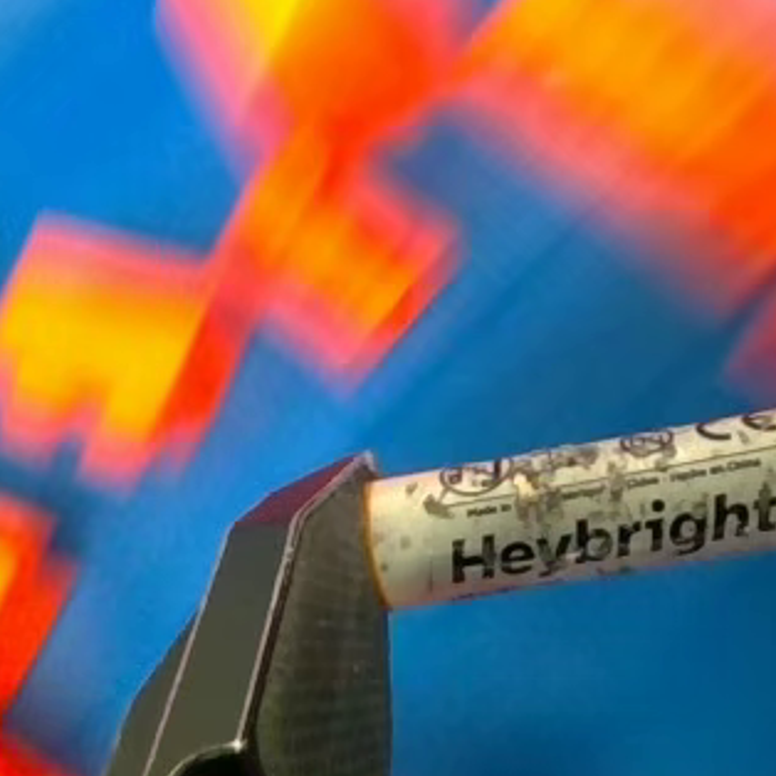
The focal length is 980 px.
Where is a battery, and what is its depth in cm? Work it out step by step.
Pixel: (745, 483)
Endpoints: (588, 444), (611, 573)
Size in the image = sqrt((611 - 588)^2 + (573 - 444)^2) = 131 px
True size ≈ 1.3 cm
Depth = focal length * true size / size in the image = 980 * 1.3 / 131 = 9.7 cm
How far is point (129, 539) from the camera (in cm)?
15.0
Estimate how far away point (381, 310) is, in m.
0.157
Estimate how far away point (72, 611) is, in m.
0.148
